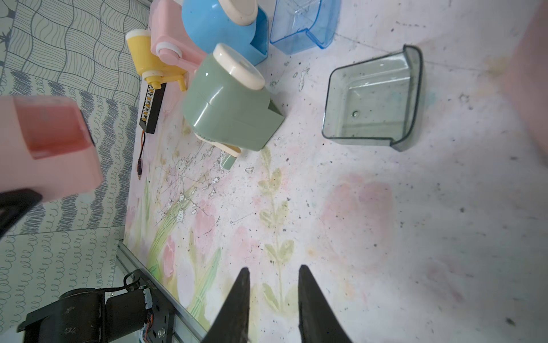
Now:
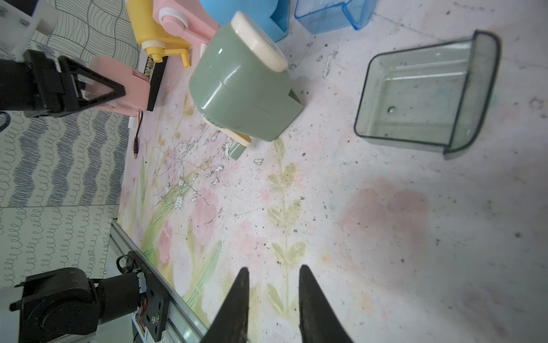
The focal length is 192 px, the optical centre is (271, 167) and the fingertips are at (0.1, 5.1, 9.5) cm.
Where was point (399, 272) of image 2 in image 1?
[373, 256]
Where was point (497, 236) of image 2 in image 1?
[447, 213]
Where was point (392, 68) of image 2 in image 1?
[352, 78]
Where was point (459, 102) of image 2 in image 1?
[407, 103]
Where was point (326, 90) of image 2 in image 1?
[302, 101]
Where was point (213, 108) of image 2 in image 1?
[203, 126]
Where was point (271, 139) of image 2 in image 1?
[259, 149]
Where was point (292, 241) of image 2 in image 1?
[282, 240]
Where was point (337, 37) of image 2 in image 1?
[308, 56]
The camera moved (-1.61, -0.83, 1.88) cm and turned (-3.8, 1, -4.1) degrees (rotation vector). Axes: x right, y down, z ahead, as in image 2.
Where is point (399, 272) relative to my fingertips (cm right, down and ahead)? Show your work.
Same point in image 1: (373, 256)
Lens distortion: small
Without the rotation = (373, 256) rotated by (3.8, -1, 4.1) degrees = (360, 247)
Shift in x = 360 − 399 = -39 px
Pixels from centre = 360 − 271 = 89 px
Depth = (focal length × move right − pixels from centre × move ahead) ÷ shift = (192 × (-1.61) − 89 × 1.88) ÷ (-39) = (-309.12 − 167.32) ÷ (-39) = -476.44 ÷ (-39) = 12.2 cm
Right of the camera ≈ 8.2 cm
Down from the camera ≈ 6.2 cm
From the fingertips = (right, down, depth) − fingertips = (8.2, 6.2, 12.2) − (0.1, 5.1, 9.5) = (8.1, 1.1, 2.7) cm
Between the fingers? no
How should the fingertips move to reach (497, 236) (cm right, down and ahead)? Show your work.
Same point in image 1: (447, 213)
Lens distortion: small
Without the rotation = (447, 213) rotated by (3.8, -1, 4.1) degrees = (435, 211)
Shift in x = 435 − 497 = -62 px
Pixels from centre = 435 − 271 = 164 px
Depth = (focal length × move right − pixels from centre × move ahead) ÷ shift = (192 × (-1.61) − 164 × 1.88) ÷ (-62) = (-309.12 − 308.32) ÷ (-62) = -617.44 ÷ (-62) = 10.0 cm
Right of the camera ≈ 11.9 cm
Down from the camera ≈ 3.3 cm
From the fingertips = (right, down, depth) − fingertips = (11.9, 3.3, 10.0) − (0.1, 5.1, 9.5) = (11.8, -1.8, 0.5) cm
Between the fingers? no
